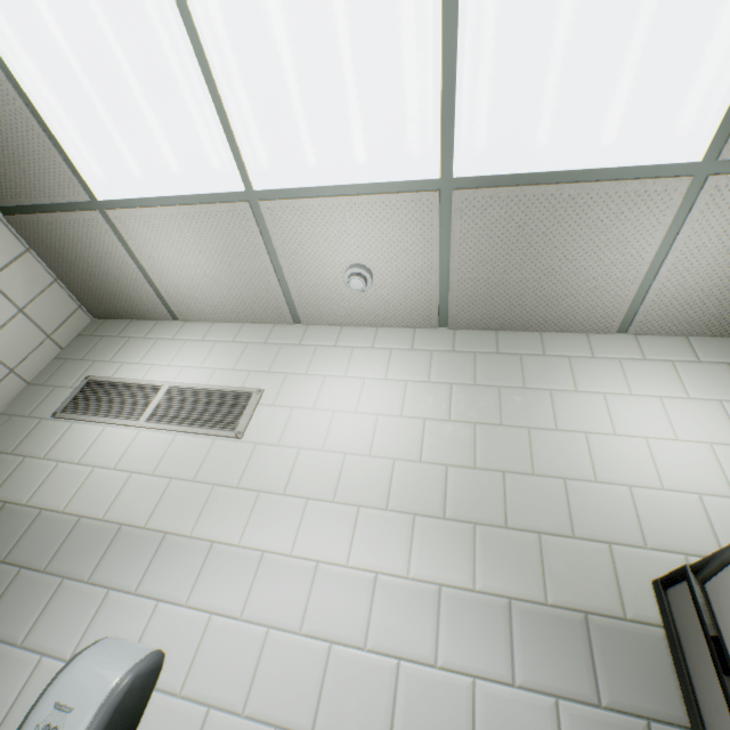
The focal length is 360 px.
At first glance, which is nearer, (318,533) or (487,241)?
(318,533)

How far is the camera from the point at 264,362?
93.2 inches

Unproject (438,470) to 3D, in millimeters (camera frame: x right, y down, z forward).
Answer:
(345, 494, 1710)

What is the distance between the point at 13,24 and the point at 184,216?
0.92 meters

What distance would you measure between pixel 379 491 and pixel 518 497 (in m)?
0.61

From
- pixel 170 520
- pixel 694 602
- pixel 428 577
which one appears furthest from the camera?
pixel 170 520

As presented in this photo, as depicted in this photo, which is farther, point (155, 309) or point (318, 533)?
point (155, 309)

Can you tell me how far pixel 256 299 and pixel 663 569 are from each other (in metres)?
2.46

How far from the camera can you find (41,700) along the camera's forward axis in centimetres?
116

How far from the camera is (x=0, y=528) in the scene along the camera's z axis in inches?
72.0

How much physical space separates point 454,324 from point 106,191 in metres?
2.16

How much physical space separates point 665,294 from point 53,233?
3647mm

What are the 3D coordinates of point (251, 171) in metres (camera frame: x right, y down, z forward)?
(-0.56, -0.96, 1.82)

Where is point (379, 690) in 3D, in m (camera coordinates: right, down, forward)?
(0.05, 1.09, 1.22)

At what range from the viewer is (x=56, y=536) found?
1.76 metres

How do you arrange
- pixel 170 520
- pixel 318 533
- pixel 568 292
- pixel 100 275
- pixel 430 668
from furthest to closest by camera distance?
pixel 100 275 > pixel 568 292 > pixel 170 520 > pixel 318 533 > pixel 430 668

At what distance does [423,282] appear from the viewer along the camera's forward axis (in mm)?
2104

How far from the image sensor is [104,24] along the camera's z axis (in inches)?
58.2

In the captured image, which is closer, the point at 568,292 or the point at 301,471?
the point at 301,471

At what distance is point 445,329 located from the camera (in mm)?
2336

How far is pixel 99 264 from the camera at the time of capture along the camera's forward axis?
2508 mm

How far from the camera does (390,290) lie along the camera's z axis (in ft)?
7.19

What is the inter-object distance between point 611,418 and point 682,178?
106 cm
